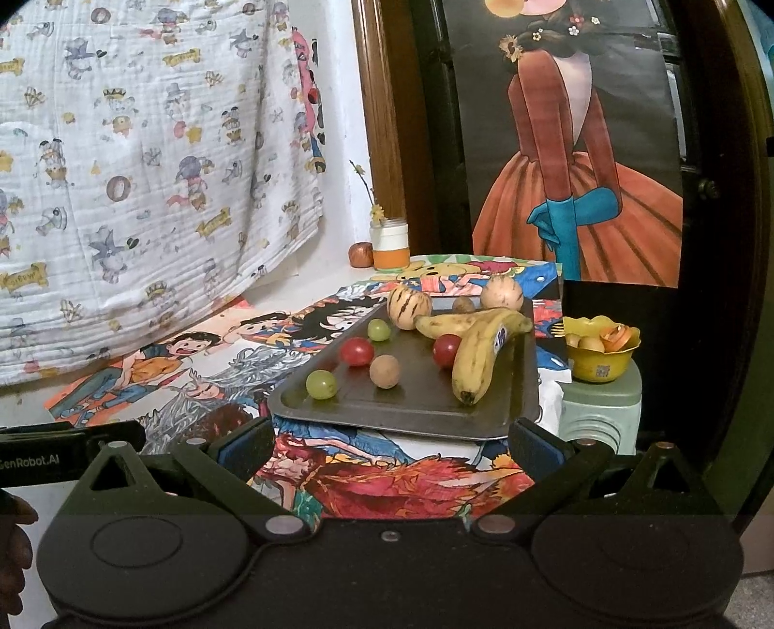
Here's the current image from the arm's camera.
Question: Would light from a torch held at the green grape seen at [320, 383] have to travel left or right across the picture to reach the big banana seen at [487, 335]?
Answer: Right.

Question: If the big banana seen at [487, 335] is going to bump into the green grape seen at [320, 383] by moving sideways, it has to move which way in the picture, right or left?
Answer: Left.

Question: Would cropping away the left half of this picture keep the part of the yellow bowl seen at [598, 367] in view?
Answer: Yes.

